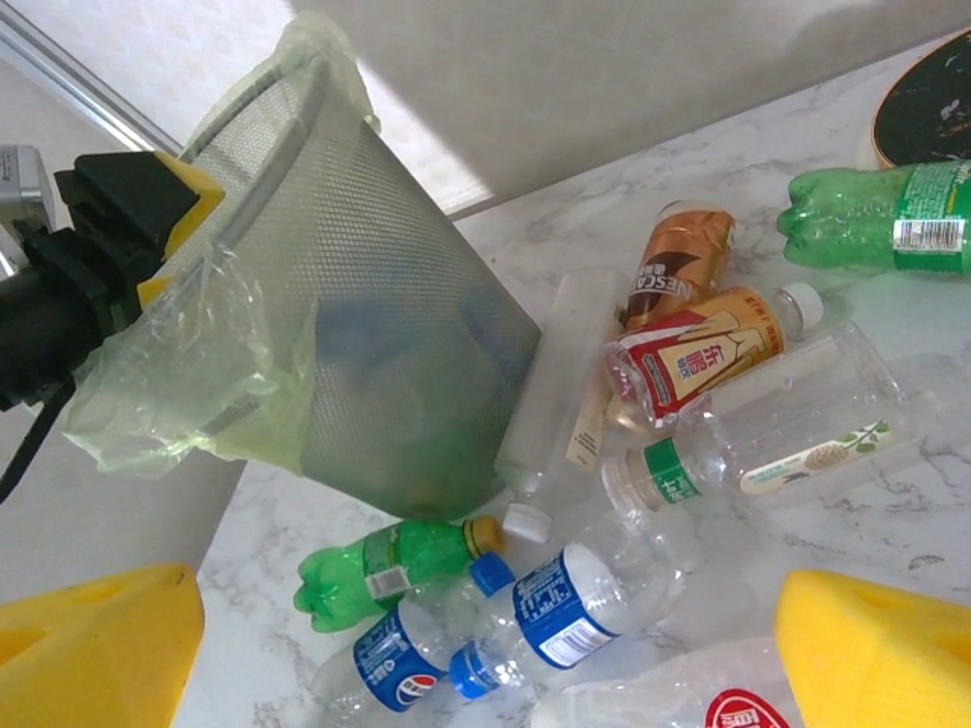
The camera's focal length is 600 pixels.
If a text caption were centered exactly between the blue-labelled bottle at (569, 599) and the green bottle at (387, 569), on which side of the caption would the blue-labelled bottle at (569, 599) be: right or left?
right
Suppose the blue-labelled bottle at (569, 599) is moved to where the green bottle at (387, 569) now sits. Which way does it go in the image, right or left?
left
